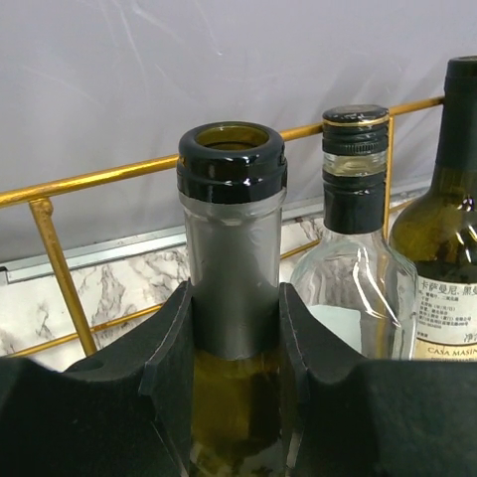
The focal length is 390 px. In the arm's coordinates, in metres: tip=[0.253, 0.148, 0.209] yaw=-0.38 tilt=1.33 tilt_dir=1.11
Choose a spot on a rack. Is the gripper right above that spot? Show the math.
Rack: pixel (37, 196)
Spot straight below the gripper: (240, 292)
Gap right in the picture ≈ -0.073 m
Gap up in the picture ≈ 0.021 m
Picture right, in the arm's axes = (cos(yaw), sin(yaw)) = (cos(-0.38), sin(-0.38)) = (0.929, -0.371)
Picture up, in the arm's axes = (-sin(yaw), cos(yaw)) = (0.371, 0.929)
Move = gap right × picture right + gap up × picture up = -0.073 × (0.929, -0.371) + 0.021 × (0.371, 0.929) = (-0.060, 0.047) m
Target = tip + move = (0.253, 0.148) + (-0.060, 0.047) = (0.193, 0.195) m
Length of the move = √((-0.060)² + 0.047²) = 0.076 m
Lined up (within 0.02 m)? 0.076 ≥ 0.02, so no
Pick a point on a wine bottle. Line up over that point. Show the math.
Wine bottle: pixel (231, 164)
Spot straight below the gripper: (240, 292)
Gap right in the picture ≈ -0.021 m
Gap up in the picture ≈ 0.008 m
Picture right, in the arm's axes = (cos(yaw), sin(yaw)) = (cos(-0.38), sin(-0.38)) = (0.929, -0.371)
Picture up, in the arm's axes = (-sin(yaw), cos(yaw)) = (0.371, 0.929)
Move = gap right × picture right + gap up × picture up = -0.021 × (0.929, -0.371) + 0.008 × (0.371, 0.929) = (-0.017, 0.015) m
Target = tip + move = (0.253, 0.148) + (-0.017, 0.015) = (0.236, 0.163) m
Length of the move = √((-0.017)² + 0.015²) = 0.023 m
Already lined up (within 0.02 m)? 0.023 ≥ 0.02, so no
